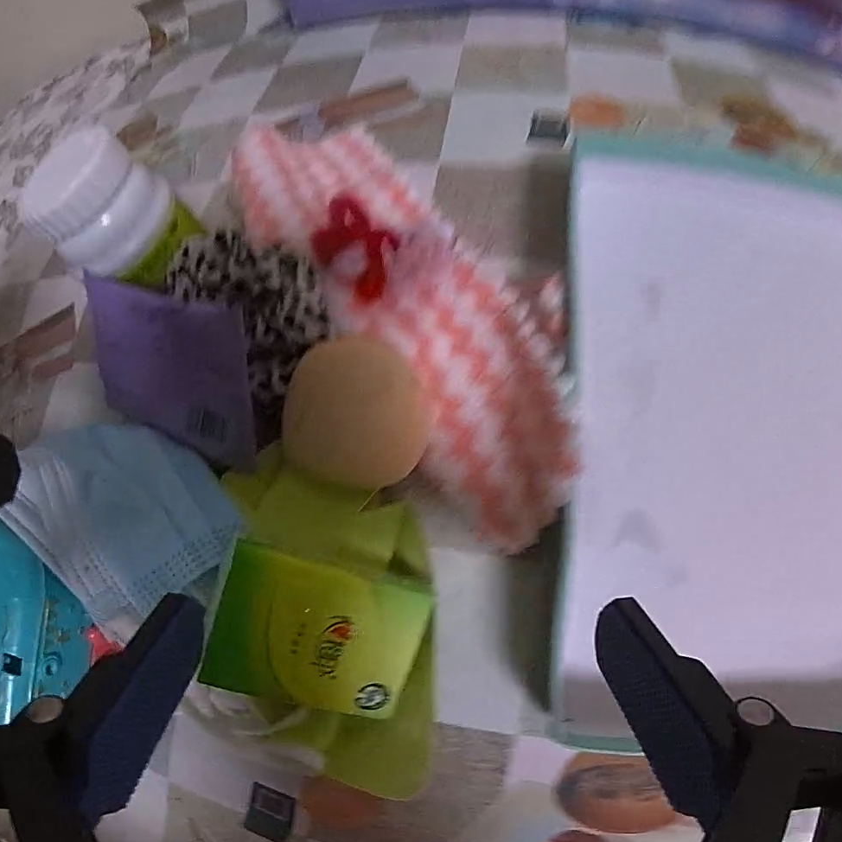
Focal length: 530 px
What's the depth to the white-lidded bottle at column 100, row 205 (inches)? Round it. 6
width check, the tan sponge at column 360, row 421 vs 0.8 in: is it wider Yes.
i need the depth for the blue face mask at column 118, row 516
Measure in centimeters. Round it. 15
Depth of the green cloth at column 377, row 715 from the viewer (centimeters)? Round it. 15
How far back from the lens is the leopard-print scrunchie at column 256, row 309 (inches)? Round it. 7
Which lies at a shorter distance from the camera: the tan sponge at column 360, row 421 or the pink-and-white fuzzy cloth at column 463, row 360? tan sponge
